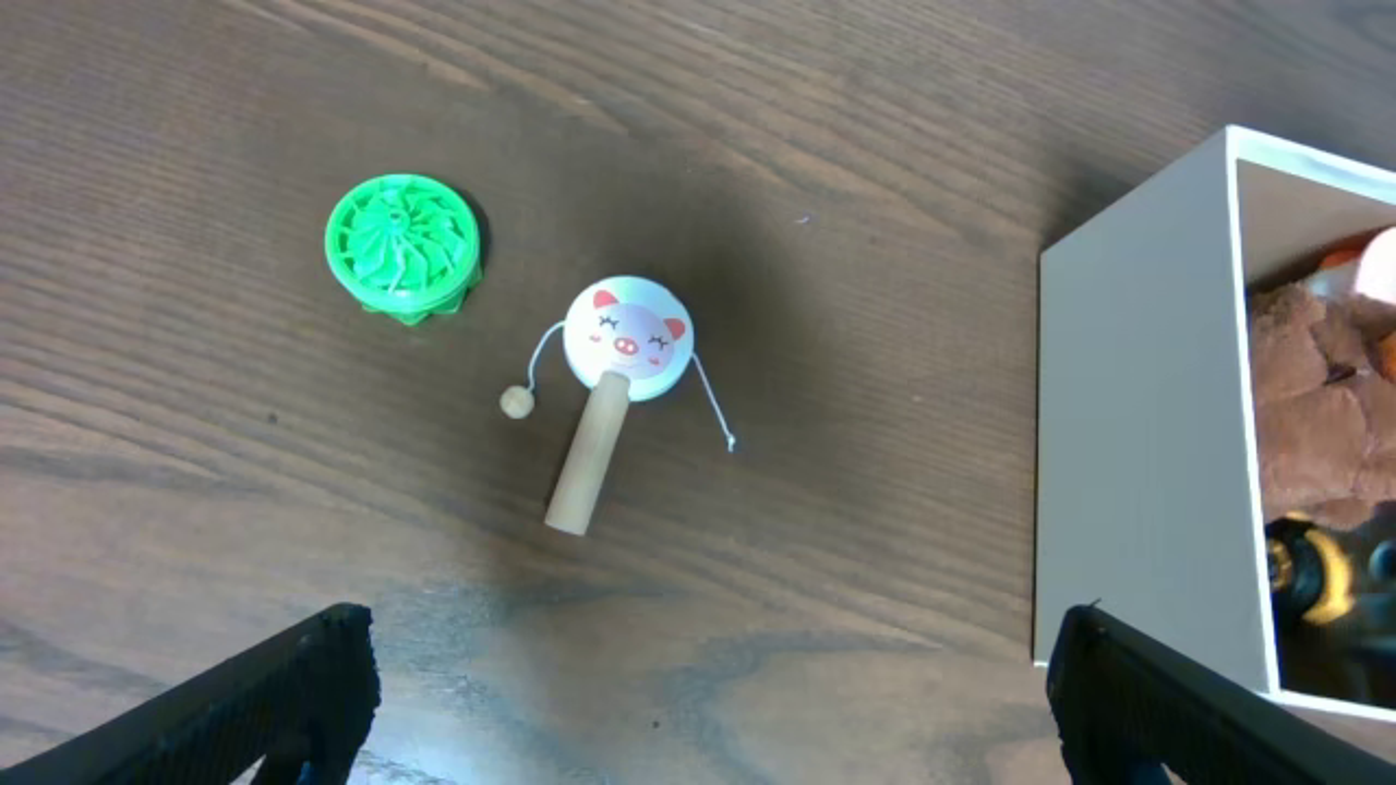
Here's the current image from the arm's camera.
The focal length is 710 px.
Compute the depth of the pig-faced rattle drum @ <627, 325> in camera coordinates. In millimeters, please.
That's 272 mm.

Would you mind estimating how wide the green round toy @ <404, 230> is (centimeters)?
I'd say 5.1 cm.

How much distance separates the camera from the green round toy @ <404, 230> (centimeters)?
The green round toy @ <404, 230> sits about 24.7 cm away.

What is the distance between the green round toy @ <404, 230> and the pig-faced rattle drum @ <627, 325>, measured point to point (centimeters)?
Looks like 8.5 cm.

